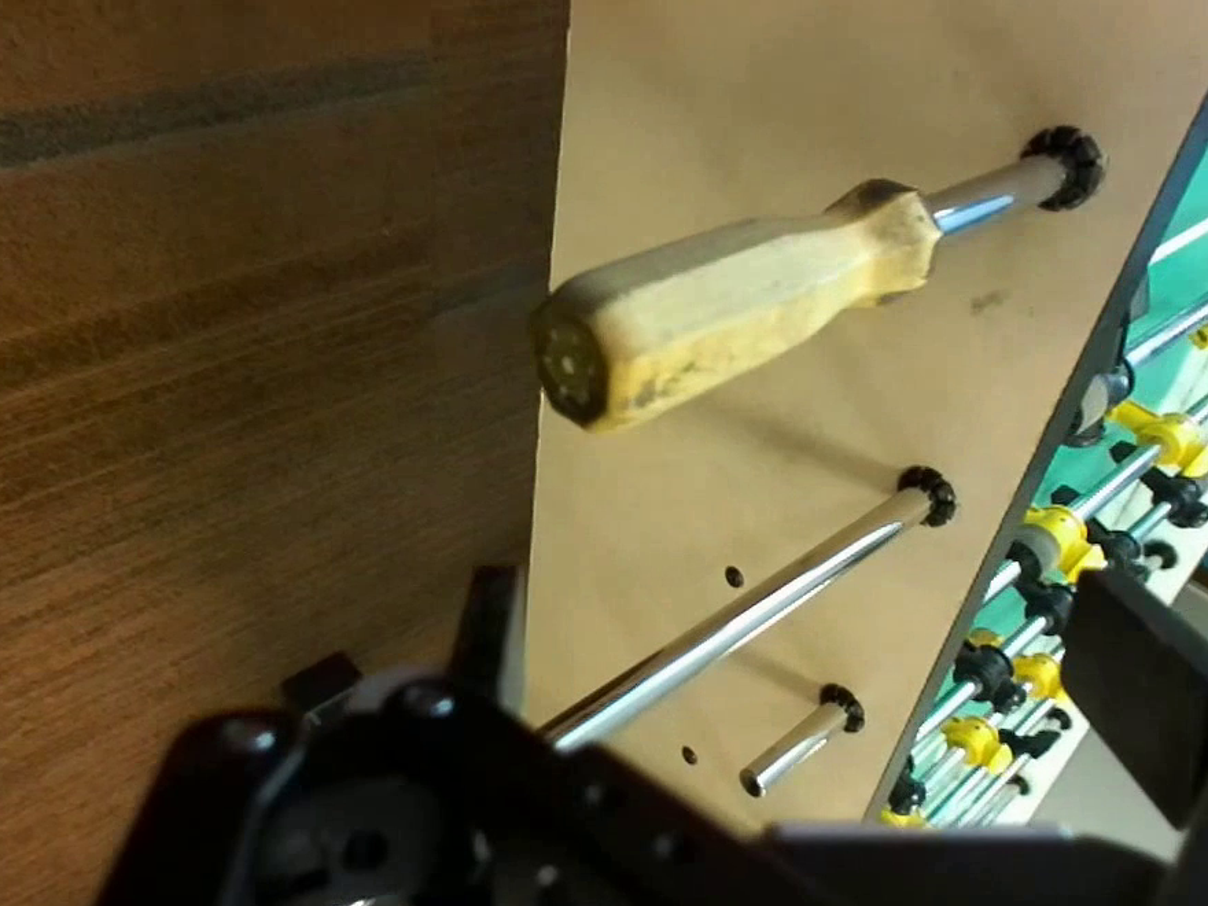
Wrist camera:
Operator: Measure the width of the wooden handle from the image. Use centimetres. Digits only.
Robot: 3.4
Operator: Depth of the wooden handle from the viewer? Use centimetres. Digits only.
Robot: 22.2
